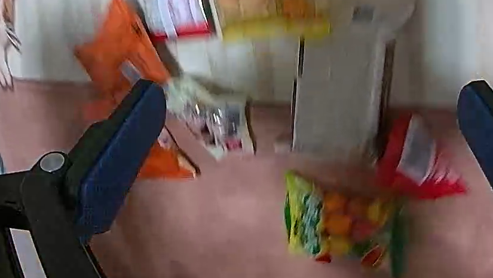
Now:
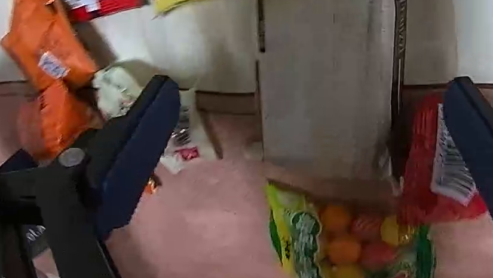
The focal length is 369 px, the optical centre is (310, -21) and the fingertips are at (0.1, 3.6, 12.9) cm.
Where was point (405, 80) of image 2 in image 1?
[389, 104]
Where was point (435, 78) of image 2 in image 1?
[408, 103]
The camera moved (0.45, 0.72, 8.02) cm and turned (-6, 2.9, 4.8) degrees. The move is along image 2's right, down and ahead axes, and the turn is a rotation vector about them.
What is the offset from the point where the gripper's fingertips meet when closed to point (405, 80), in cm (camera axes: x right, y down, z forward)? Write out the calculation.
Same point in image 1: (389, 104)
Lens distortion: small
With the camera's turn undone = (389, 104) rotated by (6, -2.9, -4.8) degrees = (376, 55)
Parallax in x = 376 - 405 = -29 px
Pixels from centre = 376 - 310 = 66 px
Depth = (focal length * move right - pixels from centre * move ahead) / parallax = (369 * 0.45 - 66 * 8.02) / (-29) = (166.05 - 529.32) / (-29) = -363.27 / (-29) = 12.5 cm
Right of the camera ≈ 3.4 cm
Down from the camera ≈ 3.6 cm
From the fingertips = (right, down, depth) - fingertips = (3.4, 3.6, 12.5) - (0.1, 3.6, 12.9) = (3.3, 0.0, -0.4) cm
Is that point where the fingertips would close? maybe
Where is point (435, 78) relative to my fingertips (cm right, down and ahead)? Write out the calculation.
Same point in image 1: (408, 103)
Lens distortion: large, but it has little effect on this depth
With the camera's turn undone = (408, 103) rotated by (6, -2.9, -4.8) degrees = (394, 53)
Parallax in x = 394 - 435 = -41 px
Pixels from centre = 394 - 310 = 84 px
Depth = (focal length * move right - pixels from centre * move ahead) / parallax = (369 * 0.45 - 84 * 8.02) / (-41) = (166.05 - 673.68) / (-41) = -507.63 / (-41) = 12.4 cm
Right of the camera ≈ 4.5 cm
Down from the camera ≈ 3.6 cm
From the fingertips = (right, down, depth) - fingertips = (4.5, 3.6, 12.4) - (0.1, 3.6, 12.9) = (4.4, 0.0, -0.5) cm
Is that point where the fingertips would close? maybe
